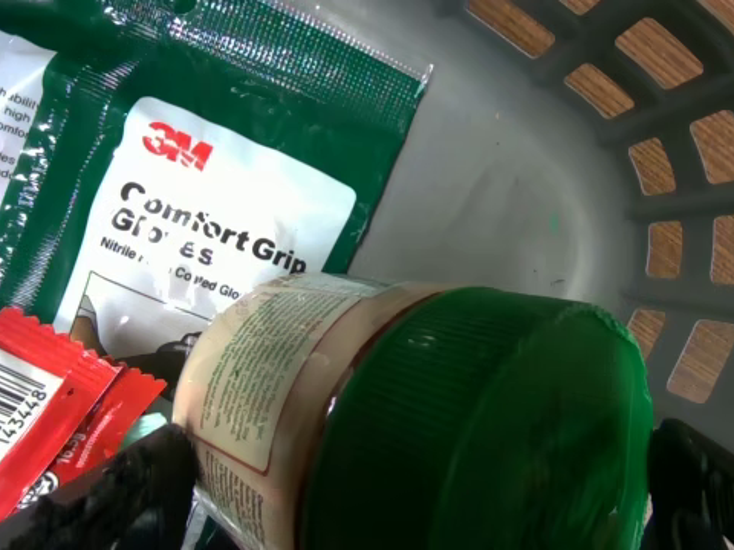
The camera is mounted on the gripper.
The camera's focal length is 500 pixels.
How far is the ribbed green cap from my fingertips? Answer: 1.3 in
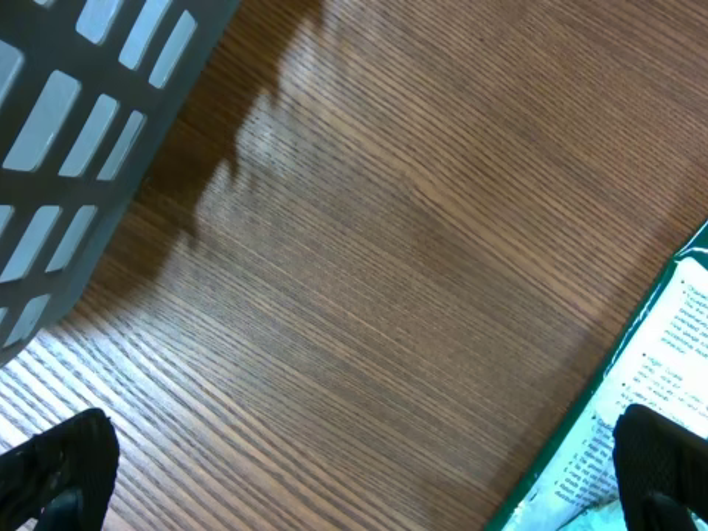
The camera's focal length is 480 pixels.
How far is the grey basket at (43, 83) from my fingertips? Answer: 4.8 in
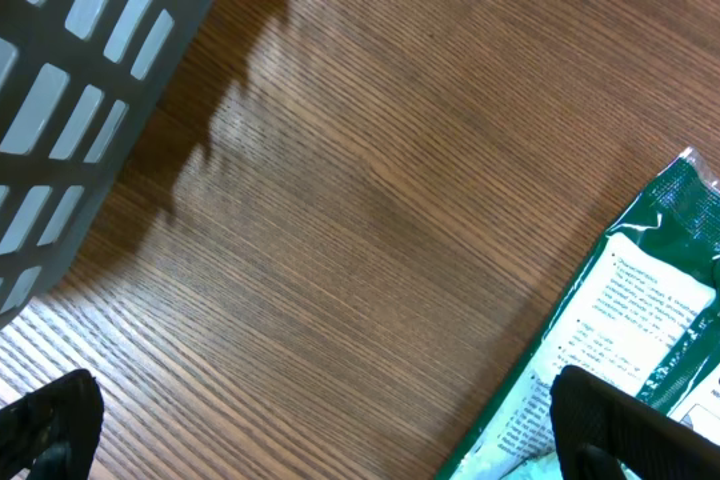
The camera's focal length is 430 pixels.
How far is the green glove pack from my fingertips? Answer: 7.0 in
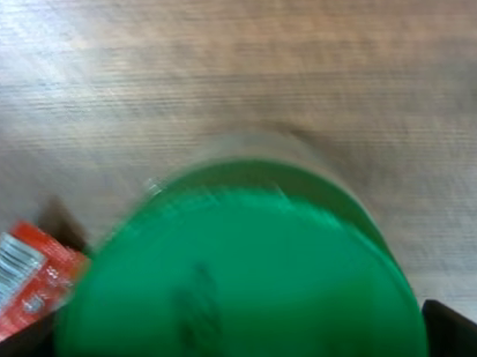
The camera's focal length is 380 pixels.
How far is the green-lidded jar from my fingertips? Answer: 1.3 in
